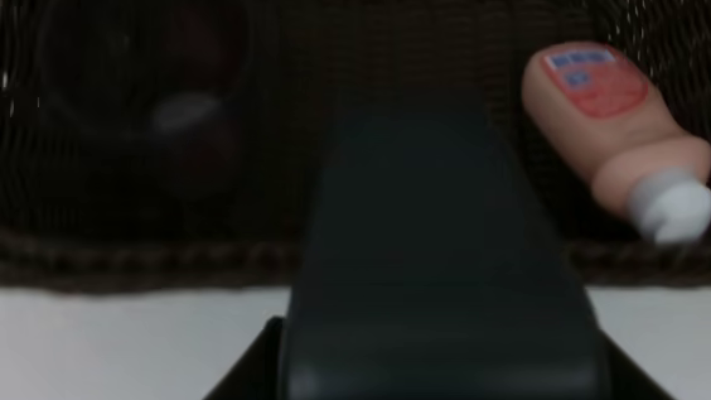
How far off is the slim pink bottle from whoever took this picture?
approx. 311 millimeters
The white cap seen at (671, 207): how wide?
approx. 27 millimeters
